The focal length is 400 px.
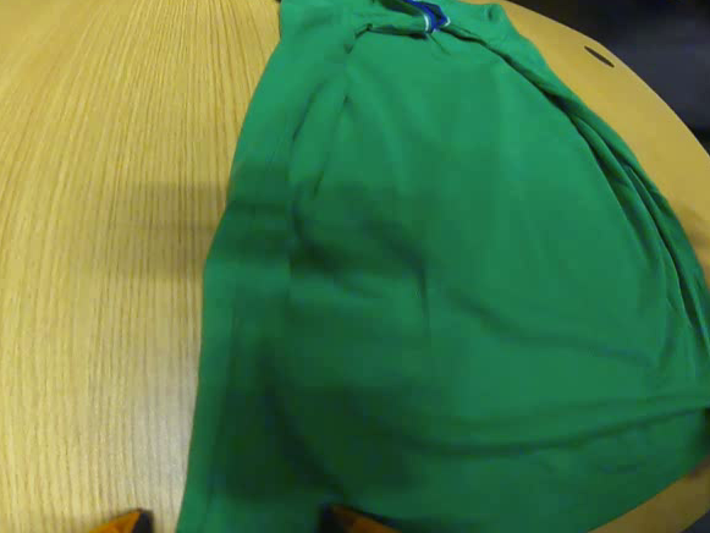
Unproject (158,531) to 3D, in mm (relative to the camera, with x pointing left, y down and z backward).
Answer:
(56, 94, -84)

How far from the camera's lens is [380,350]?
5.21 inches

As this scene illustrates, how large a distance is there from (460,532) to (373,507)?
4.2 cm

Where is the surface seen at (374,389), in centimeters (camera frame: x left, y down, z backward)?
(-0.8, 4.6, -12.6)

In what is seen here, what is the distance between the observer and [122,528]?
2.83 inches

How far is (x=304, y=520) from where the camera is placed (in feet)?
0.327

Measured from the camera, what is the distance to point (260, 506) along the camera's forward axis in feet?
0.322

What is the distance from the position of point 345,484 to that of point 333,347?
53mm

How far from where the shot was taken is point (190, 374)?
4.32 inches

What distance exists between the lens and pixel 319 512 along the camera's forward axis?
10.3 cm

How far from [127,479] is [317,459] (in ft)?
0.205

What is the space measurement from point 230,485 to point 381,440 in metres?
0.053

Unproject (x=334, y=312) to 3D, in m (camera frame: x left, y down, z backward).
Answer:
(0.007, 0.018, -0.132)

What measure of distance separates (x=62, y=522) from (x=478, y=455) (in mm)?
152

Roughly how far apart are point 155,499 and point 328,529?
0.057 metres

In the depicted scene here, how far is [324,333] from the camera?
0.129 metres

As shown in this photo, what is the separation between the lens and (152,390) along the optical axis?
10.3cm

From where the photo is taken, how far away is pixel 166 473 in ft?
0.308
